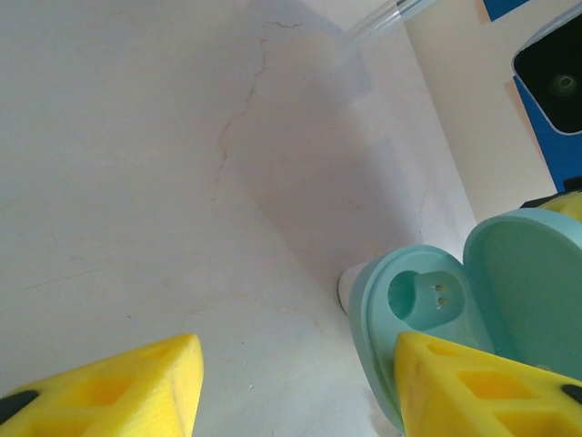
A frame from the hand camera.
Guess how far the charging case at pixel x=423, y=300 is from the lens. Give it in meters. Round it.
0.11 m.
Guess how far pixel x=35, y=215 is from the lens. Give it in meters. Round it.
0.12 m.
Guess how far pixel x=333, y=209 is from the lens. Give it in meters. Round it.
0.27 m.
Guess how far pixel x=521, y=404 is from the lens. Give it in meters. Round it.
0.06 m.
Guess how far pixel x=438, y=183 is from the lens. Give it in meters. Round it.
0.52 m.
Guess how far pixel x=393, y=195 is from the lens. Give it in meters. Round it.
0.37 m.
